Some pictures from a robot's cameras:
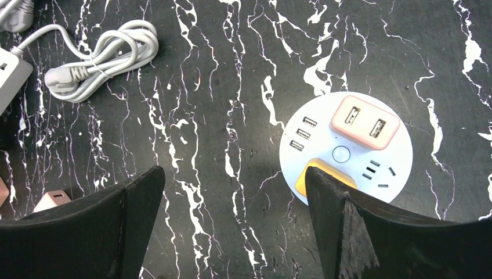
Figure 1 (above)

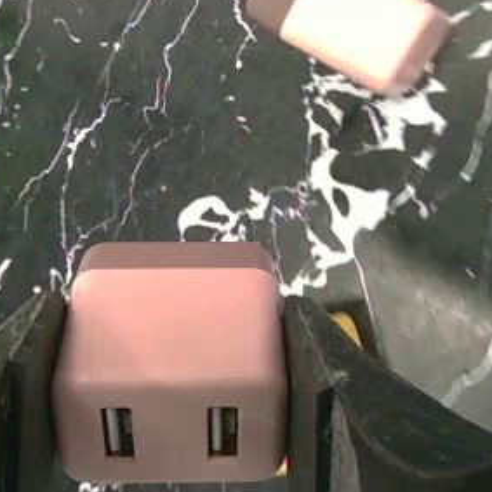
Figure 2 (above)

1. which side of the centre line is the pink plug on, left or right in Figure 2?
left
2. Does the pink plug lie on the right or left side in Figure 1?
right
